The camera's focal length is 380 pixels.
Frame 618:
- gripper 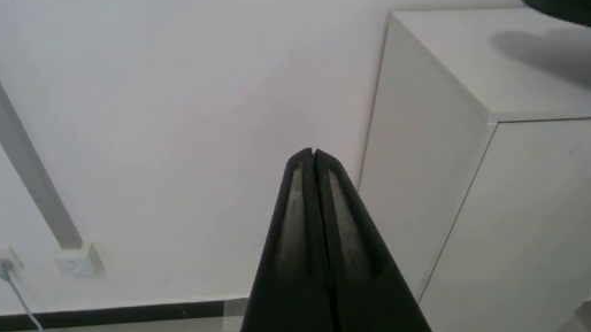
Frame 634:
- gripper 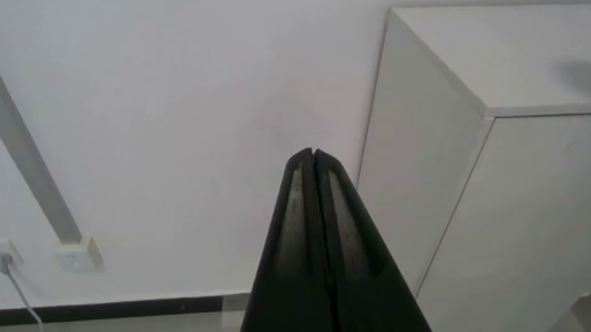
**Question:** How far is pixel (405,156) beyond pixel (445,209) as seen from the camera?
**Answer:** around 9.9 cm

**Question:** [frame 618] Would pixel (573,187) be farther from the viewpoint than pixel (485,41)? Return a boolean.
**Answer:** false

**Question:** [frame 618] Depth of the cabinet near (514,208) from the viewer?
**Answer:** around 35.3 cm

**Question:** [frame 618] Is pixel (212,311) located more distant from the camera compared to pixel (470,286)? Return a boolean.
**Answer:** true

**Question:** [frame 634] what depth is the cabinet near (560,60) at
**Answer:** around 36.7 cm

